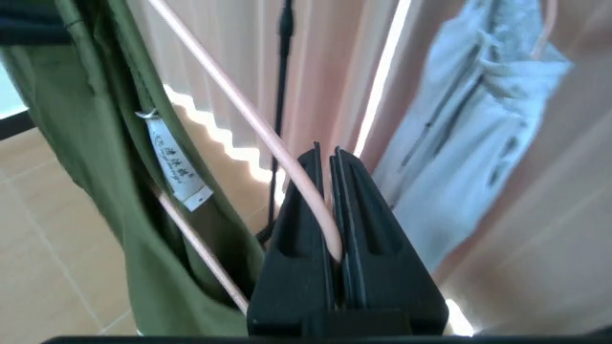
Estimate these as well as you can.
Looking through the camera, the surface at x=114, y=286 is about 40 inches away.
The camera sees the surface at x=56, y=224 at a depth of 45 inches.
When the surface at x=78, y=214 and the surface at x=39, y=317 are compared by camera distance, the farther is the surface at x=78, y=214.
The distance from the camera to the surface at x=118, y=296 comes out to 40 inches.
The distance of the surface at x=78, y=214 from the surface at x=56, y=224 is about 3 inches.
The surface at x=534, y=147 lies at roughly 21 inches from the camera.
The distance from the camera to the surface at x=586, y=49 is 16 inches.
